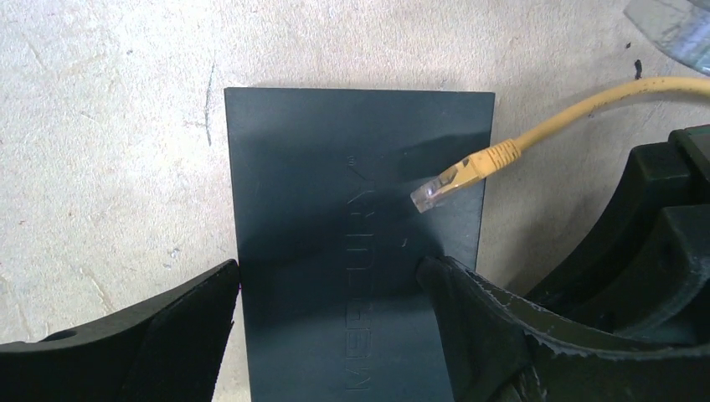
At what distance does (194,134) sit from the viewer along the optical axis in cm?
15.4

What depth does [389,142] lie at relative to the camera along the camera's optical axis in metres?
0.135

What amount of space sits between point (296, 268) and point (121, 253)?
8.8 cm

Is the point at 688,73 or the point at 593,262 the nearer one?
the point at 593,262

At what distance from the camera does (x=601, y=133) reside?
0.539 ft

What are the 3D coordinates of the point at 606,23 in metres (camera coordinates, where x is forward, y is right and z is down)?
(0.151, 0.104, -0.077)

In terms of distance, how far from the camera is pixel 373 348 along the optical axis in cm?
15.9

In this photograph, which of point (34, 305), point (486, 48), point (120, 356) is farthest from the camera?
point (34, 305)

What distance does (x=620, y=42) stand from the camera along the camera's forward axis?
0.503 feet

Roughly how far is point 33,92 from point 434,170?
0.165 metres

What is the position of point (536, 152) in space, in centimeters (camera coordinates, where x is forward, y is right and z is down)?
(16.5, 8.1, -2.4)

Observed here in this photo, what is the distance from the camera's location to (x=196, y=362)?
0.325 feet

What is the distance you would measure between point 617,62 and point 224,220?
18.8 centimetres

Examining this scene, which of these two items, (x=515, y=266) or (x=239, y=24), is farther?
(x=515, y=266)

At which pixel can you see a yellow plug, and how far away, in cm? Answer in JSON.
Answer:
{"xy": [456, 177], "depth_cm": 13.2}

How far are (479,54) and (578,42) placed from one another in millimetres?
43

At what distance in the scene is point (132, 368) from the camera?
0.069m

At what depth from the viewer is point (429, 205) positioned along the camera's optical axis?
141mm
